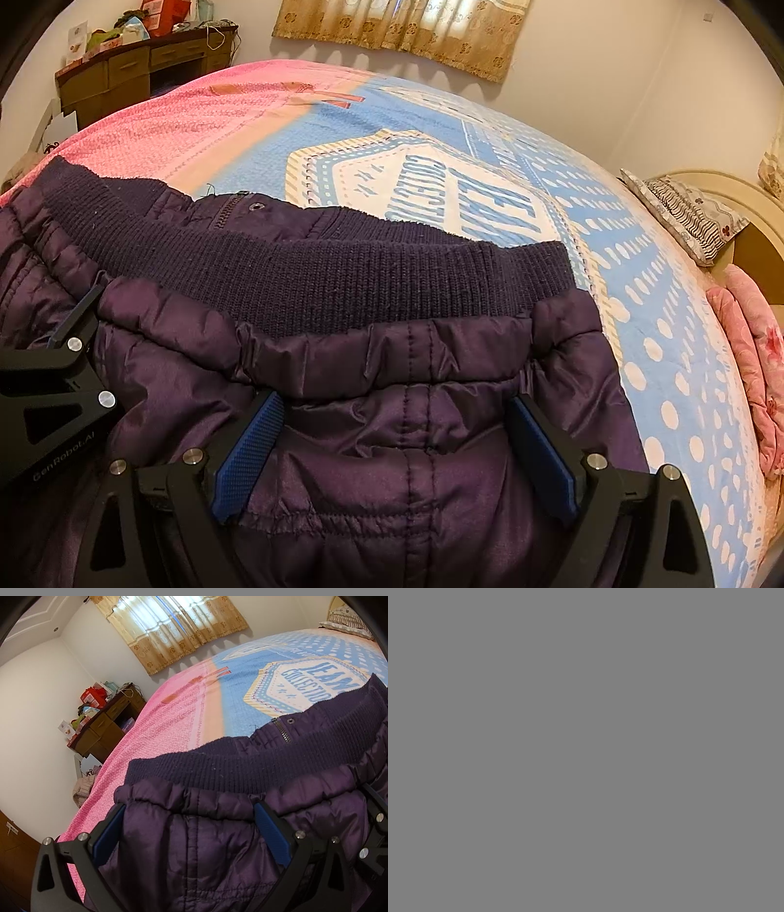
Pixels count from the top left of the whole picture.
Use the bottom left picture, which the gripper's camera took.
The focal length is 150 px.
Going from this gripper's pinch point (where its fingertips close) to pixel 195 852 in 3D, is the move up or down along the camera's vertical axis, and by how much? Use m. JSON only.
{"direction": "down", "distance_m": 0.019}

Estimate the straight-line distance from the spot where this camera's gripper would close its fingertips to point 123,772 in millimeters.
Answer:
245

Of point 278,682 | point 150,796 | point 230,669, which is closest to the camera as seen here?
point 150,796

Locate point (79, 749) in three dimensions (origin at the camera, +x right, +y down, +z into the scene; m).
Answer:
(-1.313, -0.138, 1.419)

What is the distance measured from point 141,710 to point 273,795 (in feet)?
6.943

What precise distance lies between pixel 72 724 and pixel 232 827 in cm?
195.2

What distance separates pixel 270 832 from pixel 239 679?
1.240ft

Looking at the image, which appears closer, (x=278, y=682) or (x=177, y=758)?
(x=177, y=758)

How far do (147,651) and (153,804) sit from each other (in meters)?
2.102

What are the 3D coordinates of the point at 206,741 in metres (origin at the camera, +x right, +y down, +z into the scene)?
(0.028, -0.031, 0.232)

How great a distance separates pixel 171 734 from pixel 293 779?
0.823 feet

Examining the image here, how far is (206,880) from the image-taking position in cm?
6.8

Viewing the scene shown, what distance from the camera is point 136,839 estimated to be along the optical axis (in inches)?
3.23

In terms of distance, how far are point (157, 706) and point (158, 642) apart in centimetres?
162.3

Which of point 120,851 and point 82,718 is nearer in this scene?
point 120,851

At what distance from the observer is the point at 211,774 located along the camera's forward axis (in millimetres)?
110

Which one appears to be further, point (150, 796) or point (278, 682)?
point (278, 682)

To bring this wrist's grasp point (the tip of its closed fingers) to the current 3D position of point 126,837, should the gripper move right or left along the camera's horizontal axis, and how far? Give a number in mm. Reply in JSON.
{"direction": "left", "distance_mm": 42}

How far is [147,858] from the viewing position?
7.5 centimetres

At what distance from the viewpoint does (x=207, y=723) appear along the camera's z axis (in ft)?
0.880

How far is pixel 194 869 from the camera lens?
7.0cm

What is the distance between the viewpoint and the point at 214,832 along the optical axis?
85 millimetres

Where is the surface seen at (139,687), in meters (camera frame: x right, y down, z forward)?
(-0.750, -1.121, 1.973)

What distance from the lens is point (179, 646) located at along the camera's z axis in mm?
1443

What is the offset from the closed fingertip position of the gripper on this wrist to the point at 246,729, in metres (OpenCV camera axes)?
(0.084, -0.081, 0.072)

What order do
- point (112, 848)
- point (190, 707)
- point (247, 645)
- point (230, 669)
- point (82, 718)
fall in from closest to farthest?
point (112, 848) < point (190, 707) < point (230, 669) < point (247, 645) < point (82, 718)

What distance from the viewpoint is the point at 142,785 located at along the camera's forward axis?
0.104 metres
